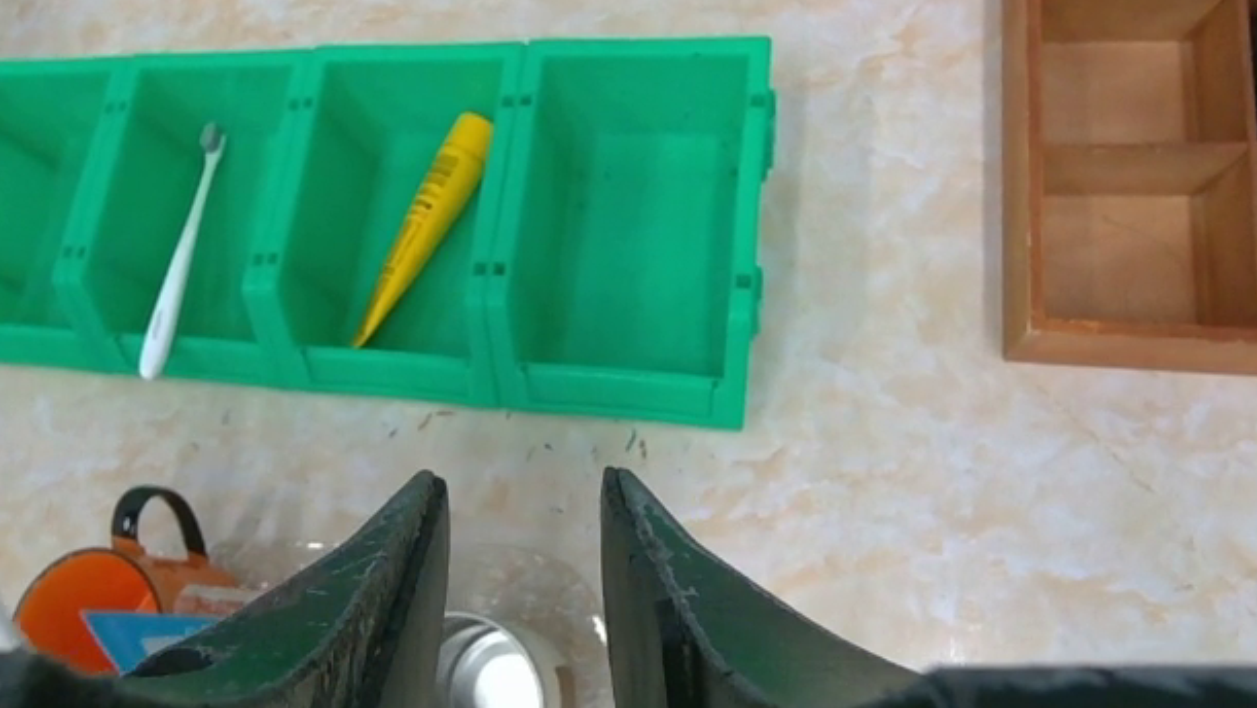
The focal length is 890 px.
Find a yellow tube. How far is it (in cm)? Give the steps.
Position in the image: (453, 178)
Edges: (360, 346), (485, 119)
Size in pixels = sqrt((485 - 360)^2 + (346 - 119)^2) = 259 px
Physical size ≈ 14.5 cm
Distance from the camera = focal length * physical size / size in pixels = 890 * 14.5 / 259 = 49.8 cm
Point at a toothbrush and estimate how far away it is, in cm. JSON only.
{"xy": [163, 326], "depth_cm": 48.6}
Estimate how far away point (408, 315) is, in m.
0.509
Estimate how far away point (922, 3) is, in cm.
48.7
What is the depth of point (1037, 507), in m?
0.406
